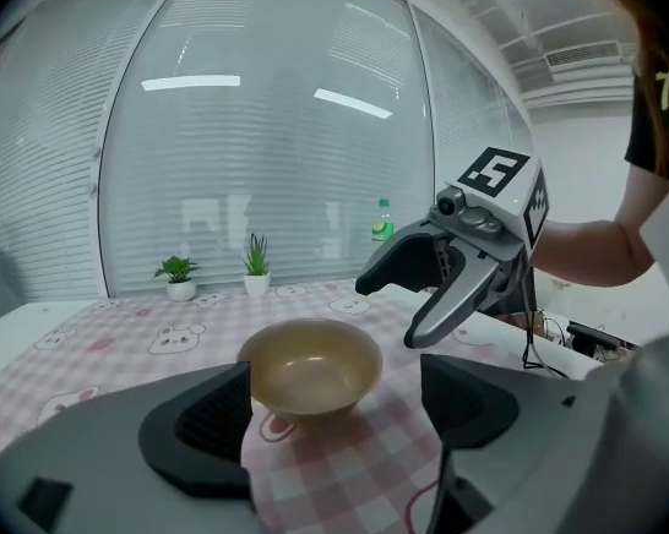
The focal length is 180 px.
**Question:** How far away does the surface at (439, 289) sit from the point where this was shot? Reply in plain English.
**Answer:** Somewhere near 132 mm.

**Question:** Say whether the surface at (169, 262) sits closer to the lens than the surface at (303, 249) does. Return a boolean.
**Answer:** true

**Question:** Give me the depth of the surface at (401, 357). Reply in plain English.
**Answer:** Its depth is about 209 mm.

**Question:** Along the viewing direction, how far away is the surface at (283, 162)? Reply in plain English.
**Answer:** Estimated at 442 mm.

